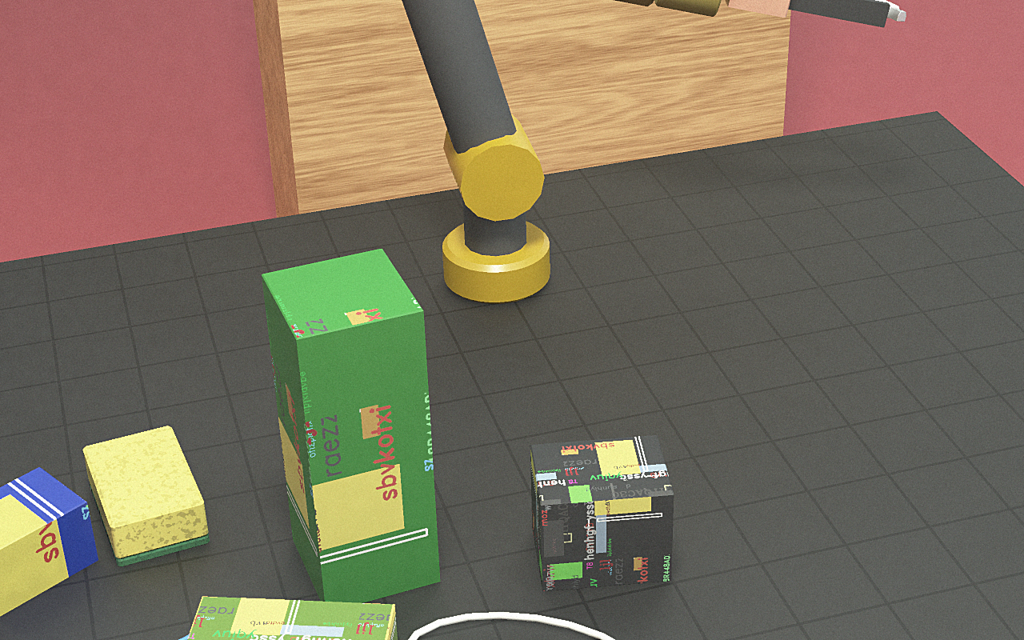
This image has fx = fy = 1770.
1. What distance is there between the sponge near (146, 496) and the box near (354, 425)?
~187 millimeters
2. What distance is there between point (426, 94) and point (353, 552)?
~1336 millimeters
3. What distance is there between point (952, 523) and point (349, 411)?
~403 millimeters
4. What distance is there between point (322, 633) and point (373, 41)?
~1535 millimeters
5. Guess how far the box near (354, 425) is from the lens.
~1012 millimeters
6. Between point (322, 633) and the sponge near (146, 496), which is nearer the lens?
point (322, 633)
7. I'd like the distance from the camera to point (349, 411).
~1006 millimeters
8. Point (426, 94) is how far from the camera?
~2323 millimeters
